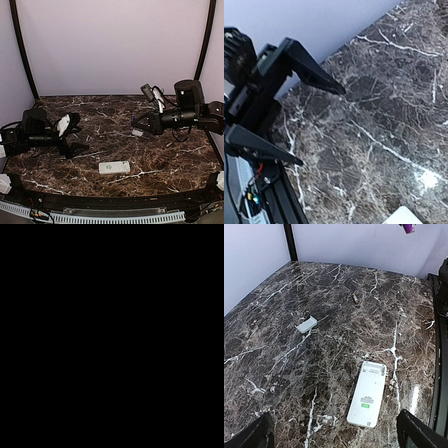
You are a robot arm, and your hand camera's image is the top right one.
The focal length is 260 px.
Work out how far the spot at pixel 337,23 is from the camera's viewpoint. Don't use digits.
seven hundred forty-seven millimetres
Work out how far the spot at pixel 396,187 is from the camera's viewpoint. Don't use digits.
three hundred ninety-nine millimetres
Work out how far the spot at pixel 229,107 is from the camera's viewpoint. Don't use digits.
two hundred fifty-eight millimetres
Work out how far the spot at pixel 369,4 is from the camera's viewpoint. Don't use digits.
seven hundred sixty-two millimetres
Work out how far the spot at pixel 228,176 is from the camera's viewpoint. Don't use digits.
six hundred forty-two millimetres
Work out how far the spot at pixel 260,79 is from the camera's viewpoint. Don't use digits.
two hundred sixty-two millimetres
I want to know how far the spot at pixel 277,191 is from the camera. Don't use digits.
five hundred twenty-two millimetres
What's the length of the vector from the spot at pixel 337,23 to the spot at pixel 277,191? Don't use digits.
five hundred two millimetres
